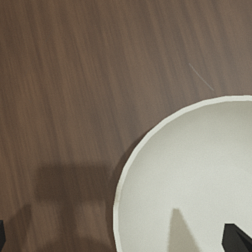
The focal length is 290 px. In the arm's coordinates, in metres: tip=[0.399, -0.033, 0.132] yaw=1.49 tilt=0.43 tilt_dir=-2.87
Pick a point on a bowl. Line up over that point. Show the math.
Bowl: pixel (229, 179)
Going straight down, the gripper lands at: (125, 209)
Offset right in the image ≈ 0.074 m
Offset up in the image ≈ 0.018 m
Image right, in the arm's axes = (cos(yaw), sin(yaw)) = (cos(1.49), sin(1.49)) = (0.081, 0.997)
Image up, in the arm's axes = (-sin(yaw), cos(yaw)) = (-0.997, 0.081)
Move = offset right × image right + offset up × image up = 0.074 × (0.081, 0.997) + 0.018 × (-0.997, 0.081) = (-0.012, 0.075) m
Goal = tip + move = (0.399, -0.033) + (-0.012, 0.075) = (0.387, 0.042) m
Length of the move = √((-0.012)² + 0.075²) = 0.076 m
Lined up before the move (within 0.02 m)? 0.076 ≥ 0.02, so no
